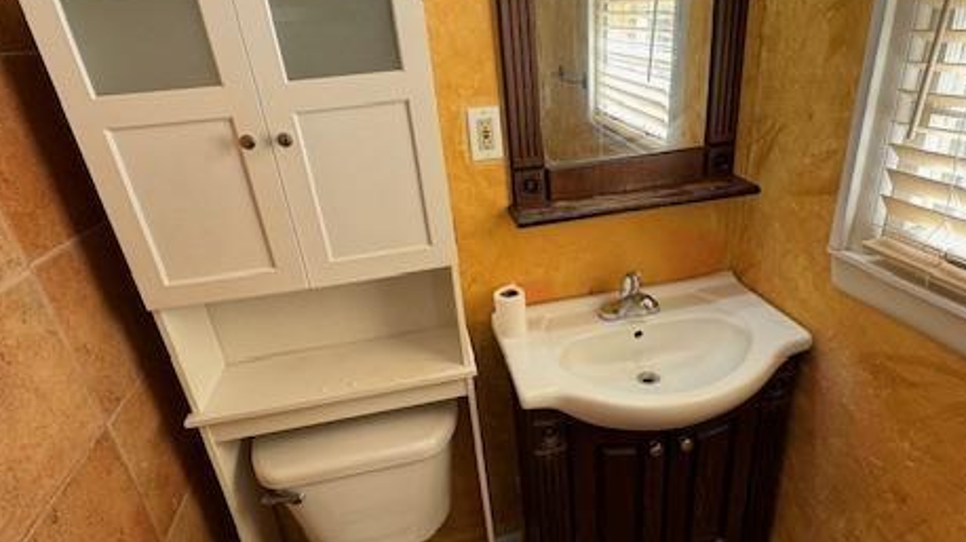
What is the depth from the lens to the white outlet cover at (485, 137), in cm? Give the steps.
Edges: (482, 106), (487, 161)
Actual size across the view ≈ 12.5 cm
Size in pixels = √((487 − 482)² + (161 − 106)²) = 55 px
Focal length ≈ 550 px
Depth = focal length × actual size / size in pixels = 550 × 12.5 / 55 = 125.0 cm
